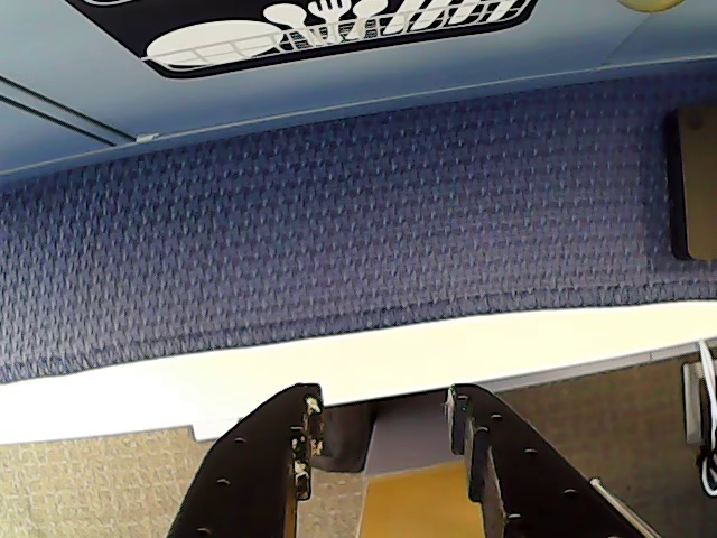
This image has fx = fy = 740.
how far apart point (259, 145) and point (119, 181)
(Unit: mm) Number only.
65
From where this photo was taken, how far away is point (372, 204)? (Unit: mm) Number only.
316
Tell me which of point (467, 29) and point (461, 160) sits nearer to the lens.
point (467, 29)
